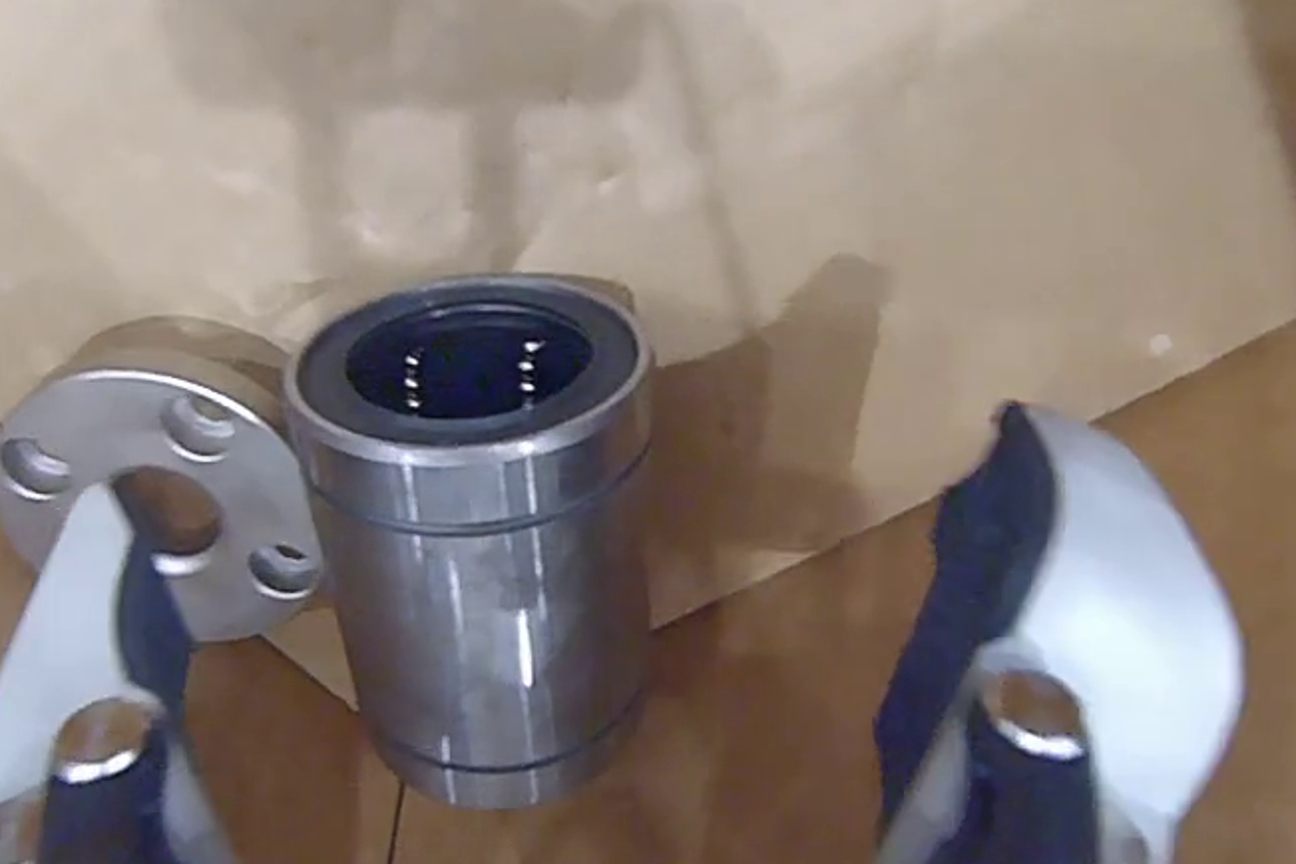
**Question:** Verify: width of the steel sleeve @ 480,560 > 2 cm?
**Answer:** yes

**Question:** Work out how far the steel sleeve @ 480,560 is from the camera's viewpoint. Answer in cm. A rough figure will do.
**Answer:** about 12 cm

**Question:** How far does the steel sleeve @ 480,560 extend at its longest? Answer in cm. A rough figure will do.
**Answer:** about 8 cm

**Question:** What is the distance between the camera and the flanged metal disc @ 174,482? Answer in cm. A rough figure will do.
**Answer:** about 15 cm

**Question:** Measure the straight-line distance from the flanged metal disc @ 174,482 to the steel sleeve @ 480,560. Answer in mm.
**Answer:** about 64 mm

